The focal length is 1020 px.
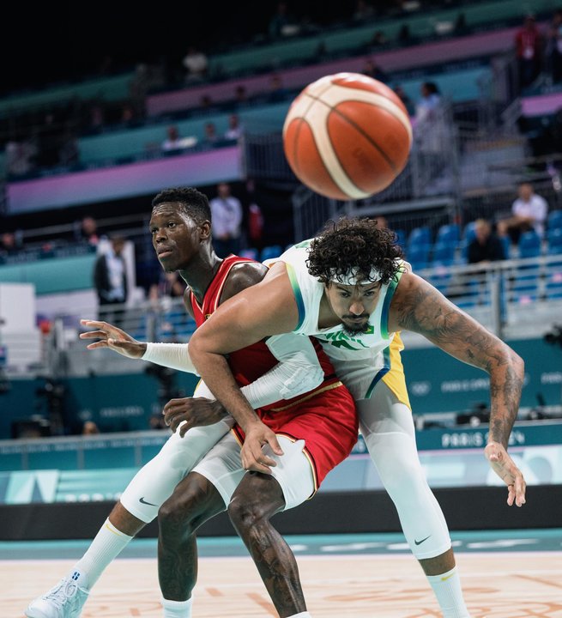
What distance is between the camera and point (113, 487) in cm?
889

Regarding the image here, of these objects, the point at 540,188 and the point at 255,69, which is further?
the point at 255,69

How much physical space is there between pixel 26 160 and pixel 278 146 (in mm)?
6614

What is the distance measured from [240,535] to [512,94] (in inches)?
568

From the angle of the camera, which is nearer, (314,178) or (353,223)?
(353,223)

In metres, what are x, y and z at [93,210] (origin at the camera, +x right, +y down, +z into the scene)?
(-3.65, -1.92, 19.89)

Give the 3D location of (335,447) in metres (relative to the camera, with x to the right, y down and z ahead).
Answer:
(0.20, 0.52, 3.82)

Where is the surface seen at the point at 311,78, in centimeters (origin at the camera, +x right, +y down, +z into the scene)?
(61, -453, 2006)

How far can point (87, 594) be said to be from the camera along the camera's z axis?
3.96 m

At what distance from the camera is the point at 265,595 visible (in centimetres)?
549

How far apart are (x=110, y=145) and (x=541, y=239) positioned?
1093 cm

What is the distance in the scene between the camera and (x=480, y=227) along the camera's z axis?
38.0 feet

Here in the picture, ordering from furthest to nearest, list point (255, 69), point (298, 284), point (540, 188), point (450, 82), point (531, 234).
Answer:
point (255, 69) > point (450, 82) > point (540, 188) > point (531, 234) > point (298, 284)

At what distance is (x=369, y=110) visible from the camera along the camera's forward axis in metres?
7.65

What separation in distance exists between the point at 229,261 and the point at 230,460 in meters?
0.83

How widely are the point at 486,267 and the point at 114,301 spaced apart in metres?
5.56

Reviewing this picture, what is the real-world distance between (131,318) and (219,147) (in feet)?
16.6

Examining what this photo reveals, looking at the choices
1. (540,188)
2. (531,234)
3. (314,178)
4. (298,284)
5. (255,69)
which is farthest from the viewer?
(255,69)

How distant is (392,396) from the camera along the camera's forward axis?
13.1ft

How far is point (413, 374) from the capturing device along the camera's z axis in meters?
11.3

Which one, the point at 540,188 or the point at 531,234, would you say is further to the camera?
the point at 540,188

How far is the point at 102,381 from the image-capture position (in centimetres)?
1340

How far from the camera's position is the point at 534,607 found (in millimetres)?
4648
